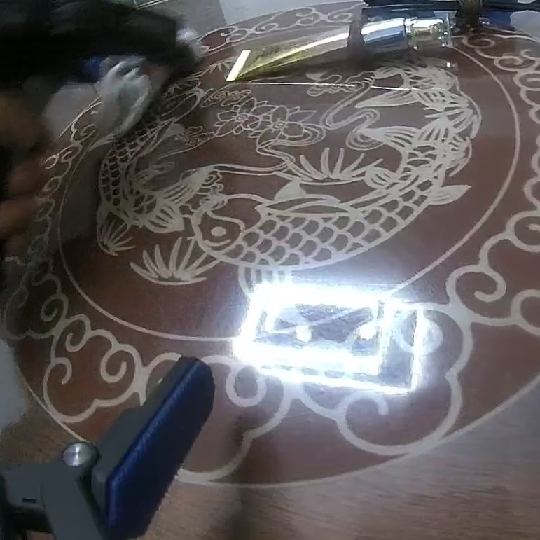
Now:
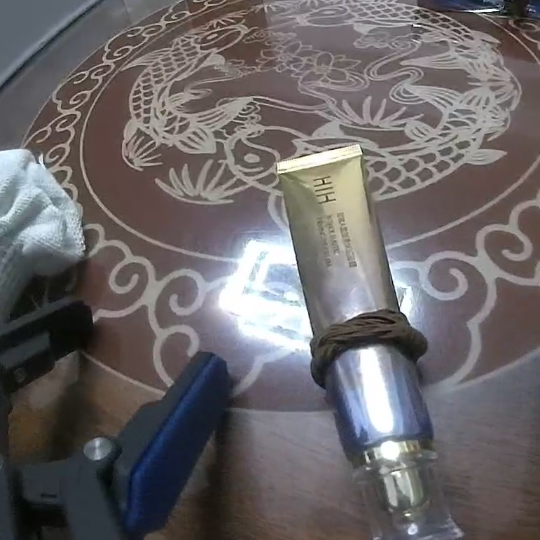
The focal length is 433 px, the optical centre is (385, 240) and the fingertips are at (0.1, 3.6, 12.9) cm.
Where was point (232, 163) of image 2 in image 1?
[201, 239]
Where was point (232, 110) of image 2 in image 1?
[195, 182]
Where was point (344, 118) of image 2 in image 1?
[303, 175]
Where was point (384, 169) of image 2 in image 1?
[347, 225]
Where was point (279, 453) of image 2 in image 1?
[279, 523]
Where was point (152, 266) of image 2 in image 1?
[137, 352]
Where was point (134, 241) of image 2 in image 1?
[117, 329]
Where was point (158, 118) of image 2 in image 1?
[127, 199]
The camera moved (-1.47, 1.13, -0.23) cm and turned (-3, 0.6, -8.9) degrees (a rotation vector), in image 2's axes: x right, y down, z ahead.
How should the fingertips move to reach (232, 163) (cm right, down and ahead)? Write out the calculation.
Match in image 1: (201, 239)
Lens distortion: too large to triangulate
Estimated depth ≈ 18.6 cm
Right of the camera ≈ -7.0 cm
Down from the camera ≈ -3.5 cm
Offset = (right, down, depth) − fingertips = (-7.0, -3.5, 18.6) − (0.1, 3.6, 12.9) = (-7.1, -7.1, 5.7) cm
Between the fingers? no
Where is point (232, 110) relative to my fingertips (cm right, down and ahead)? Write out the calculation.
Match in image 1: (195, 182)
Lens distortion: large, but it has little effect on this depth
Without the rotation = (195, 182) rotated by (3, -0.6, 8.9) degrees = (201, 129)
Shift in x = 201 − 232 = -31 px
Pixels from centre = 201 − 385 = -184 px
Depth = (focal length × move right − pixels from centre × move ahead) ÷ shift = (433 × (-1.47) − (-184) × (-0.23)) ÷ (-31) = (-636.51 − 42.32) ÷ (-31) = -678.83 ÷ (-31) = 21.9 cm
Right of the camera ≈ -8.4 cm
Down from the camera ≈ -7.2 cm
Offset = (right, down, depth) − fingertips = (-8.4, -7.2, 21.9) − (0.1, 3.6, 12.9) = (-8.5, -10.8, 9.0) cm
Between the fingers? no
